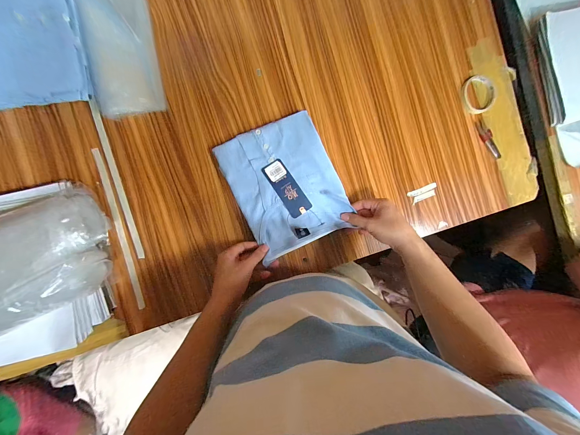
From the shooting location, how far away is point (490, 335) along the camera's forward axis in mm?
348

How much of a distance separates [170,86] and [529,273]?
1.04 metres

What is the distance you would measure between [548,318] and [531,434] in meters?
0.57

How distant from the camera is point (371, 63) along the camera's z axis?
0.56m

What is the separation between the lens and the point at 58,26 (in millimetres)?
407

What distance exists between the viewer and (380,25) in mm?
558

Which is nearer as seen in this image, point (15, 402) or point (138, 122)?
point (138, 122)

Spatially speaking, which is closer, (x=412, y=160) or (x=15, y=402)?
(x=412, y=160)

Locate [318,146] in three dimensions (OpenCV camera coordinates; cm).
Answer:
(5.8, -14.6, 50.8)

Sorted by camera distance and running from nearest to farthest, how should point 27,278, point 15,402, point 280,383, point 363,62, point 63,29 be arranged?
point 280,383, point 27,278, point 63,29, point 363,62, point 15,402

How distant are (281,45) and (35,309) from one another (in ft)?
2.05

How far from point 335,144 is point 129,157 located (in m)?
0.42

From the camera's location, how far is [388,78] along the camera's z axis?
1.837ft

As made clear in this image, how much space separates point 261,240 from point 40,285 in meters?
0.32

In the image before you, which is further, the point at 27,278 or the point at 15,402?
the point at 15,402

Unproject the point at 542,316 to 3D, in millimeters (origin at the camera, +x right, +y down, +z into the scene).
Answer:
(573, 224, 562)

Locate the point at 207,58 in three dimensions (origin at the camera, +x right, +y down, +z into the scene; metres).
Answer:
(-0.168, -0.323, 0.503)

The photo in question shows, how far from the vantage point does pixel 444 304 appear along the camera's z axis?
1.254 ft

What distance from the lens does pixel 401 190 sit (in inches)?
22.21

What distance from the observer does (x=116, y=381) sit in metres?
0.64

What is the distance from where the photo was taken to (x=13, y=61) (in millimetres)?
393

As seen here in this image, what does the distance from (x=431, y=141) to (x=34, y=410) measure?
1.58m

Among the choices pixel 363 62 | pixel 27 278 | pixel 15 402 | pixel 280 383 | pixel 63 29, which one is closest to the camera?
pixel 280 383
